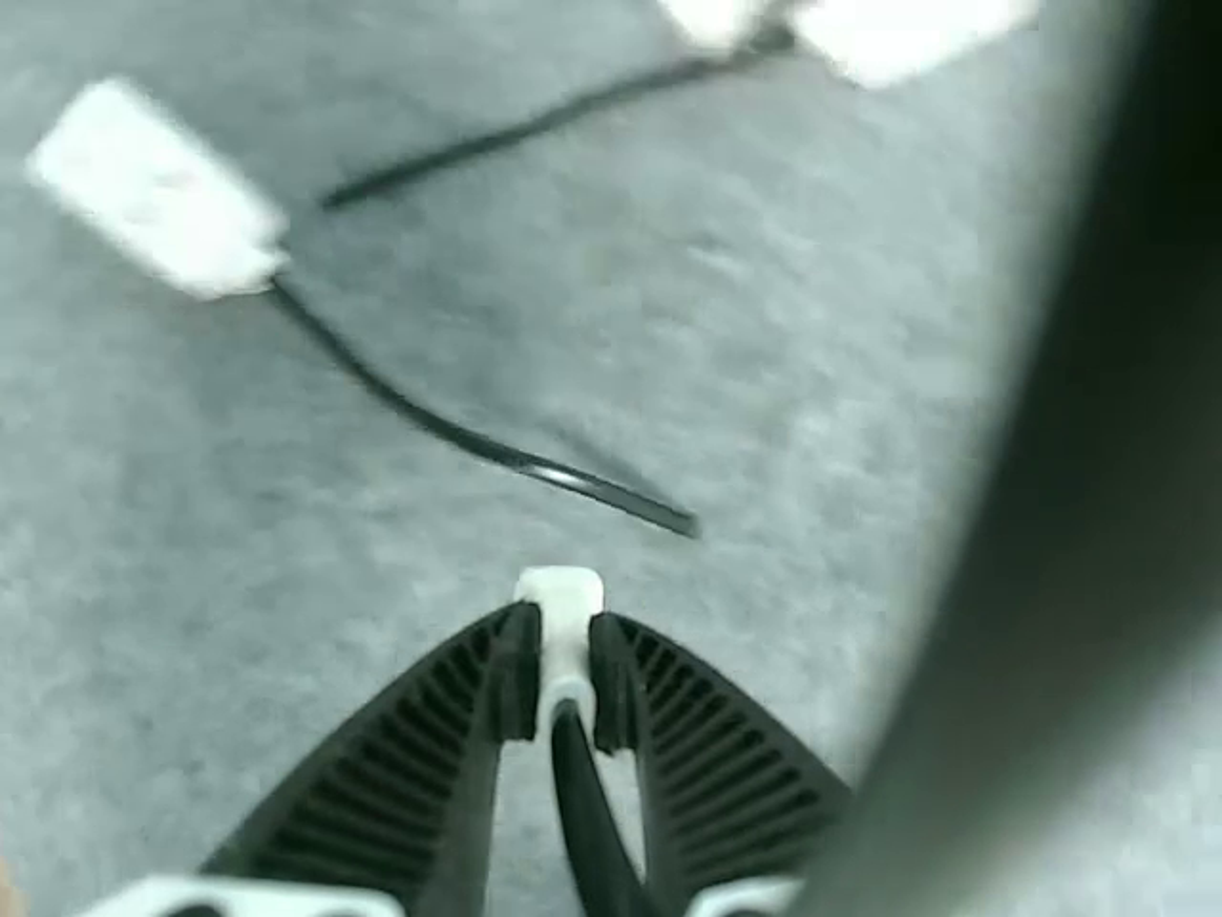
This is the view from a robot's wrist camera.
Prompt: real length of the white plug located at (117, 161)?
a. 3.3 centimeters
b. 13.3 centimeters
c. 6.6 centimeters
Response: c.

